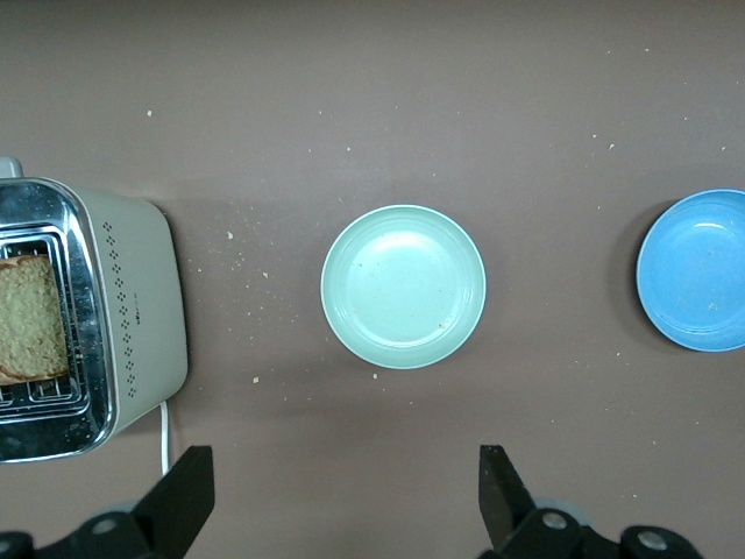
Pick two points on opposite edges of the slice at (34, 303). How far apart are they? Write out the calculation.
True size ~ 10.5 cm
Opposite edges: (34, 256), (34, 380)
Apparent size = 380 - 256 = 124 px
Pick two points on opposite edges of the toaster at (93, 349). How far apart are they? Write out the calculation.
True size ~ 23.5 cm
Opposite edges: (93, 190), (93, 447)
Apparent size = 447 - 190 = 257 px
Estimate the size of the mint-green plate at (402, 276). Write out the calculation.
True size ~ 19.8 cm
Opposite edges: (403, 205), (403, 368)
Apparent size = 368 - 205 = 163 px
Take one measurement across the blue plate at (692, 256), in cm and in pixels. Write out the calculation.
True size ~ 18.6 cm
Opposite edges: (690, 196), (690, 347)
Apparent size = 347 - 196 = 151 px
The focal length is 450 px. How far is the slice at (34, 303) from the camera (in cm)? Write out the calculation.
Depth = focal length * true size / apparent size = 450 * 10.5 / 124 = 38.1 cm
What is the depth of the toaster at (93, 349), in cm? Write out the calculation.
Depth = focal length * true size / apparent size = 450 * 23.5 / 257 = 41.1 cm
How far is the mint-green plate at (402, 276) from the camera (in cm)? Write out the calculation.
Depth = focal length * true size / apparent size = 450 * 19.8 / 163 = 54.7 cm
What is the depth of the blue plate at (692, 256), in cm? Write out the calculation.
Depth = focal length * true size / apparent size = 450 * 18.6 / 151 = 55.4 cm
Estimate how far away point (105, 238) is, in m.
0.406
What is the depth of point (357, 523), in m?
0.586
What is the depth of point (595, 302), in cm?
56.7
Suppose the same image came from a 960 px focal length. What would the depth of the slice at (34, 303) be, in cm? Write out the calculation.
Depth = focal length * true size / apparent size = 960 * 10.5 / 124 = 81.3 cm
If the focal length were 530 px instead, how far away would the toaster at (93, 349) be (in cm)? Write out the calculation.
Depth = focal length * true size / apparent size = 530 * 23.5 / 257 = 48.5 cm
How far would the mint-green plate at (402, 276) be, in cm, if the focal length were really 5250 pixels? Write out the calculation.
Depth = focal length * true size / apparent size = 5250 * 19.8 / 163 = 637.7 cm
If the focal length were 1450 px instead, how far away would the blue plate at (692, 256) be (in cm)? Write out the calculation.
Depth = focal length * true size / apparent size = 1450 * 18.6 / 151 = 178.6 cm
